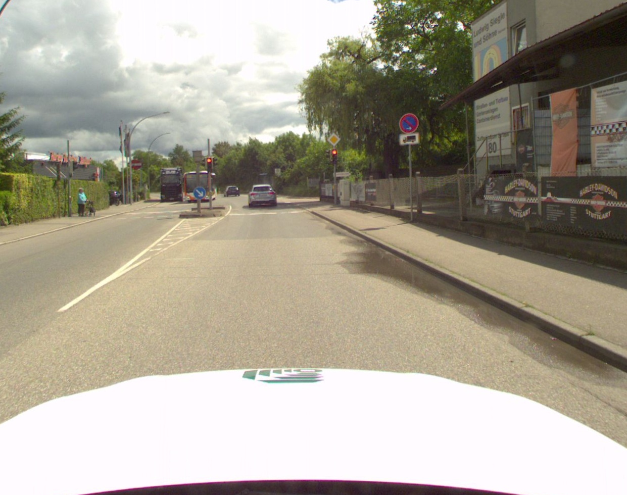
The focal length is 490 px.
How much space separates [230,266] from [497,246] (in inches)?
202

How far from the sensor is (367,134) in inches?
1472

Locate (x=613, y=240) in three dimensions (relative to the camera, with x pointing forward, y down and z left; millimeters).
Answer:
(8728, -168, -4992)

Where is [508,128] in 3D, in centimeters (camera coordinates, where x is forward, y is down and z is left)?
(1989, -478, -773)

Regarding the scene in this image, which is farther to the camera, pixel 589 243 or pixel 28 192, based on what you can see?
pixel 28 192

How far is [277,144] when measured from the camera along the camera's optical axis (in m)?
69.8

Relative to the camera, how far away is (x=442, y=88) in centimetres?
2842

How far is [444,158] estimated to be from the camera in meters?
37.5

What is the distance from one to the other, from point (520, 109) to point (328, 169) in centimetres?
3696

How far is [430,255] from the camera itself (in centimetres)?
931

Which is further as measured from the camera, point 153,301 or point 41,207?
point 41,207

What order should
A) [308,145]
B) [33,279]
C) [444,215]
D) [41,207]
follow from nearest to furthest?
[33,279] → [444,215] → [41,207] → [308,145]

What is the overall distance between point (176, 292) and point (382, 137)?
88.4 ft

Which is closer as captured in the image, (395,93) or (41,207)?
(41,207)

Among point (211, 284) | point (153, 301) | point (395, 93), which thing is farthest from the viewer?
point (395, 93)

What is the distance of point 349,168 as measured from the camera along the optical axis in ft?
187

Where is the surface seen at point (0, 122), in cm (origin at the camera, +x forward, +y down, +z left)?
(2422, -649, 1674)

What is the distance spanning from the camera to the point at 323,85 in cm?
3098

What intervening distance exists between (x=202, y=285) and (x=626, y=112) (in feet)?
24.0

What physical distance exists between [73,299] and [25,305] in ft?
1.91

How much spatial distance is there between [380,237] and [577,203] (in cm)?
499

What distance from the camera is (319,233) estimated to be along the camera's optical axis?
14631 millimetres

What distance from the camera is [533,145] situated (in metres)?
10.9
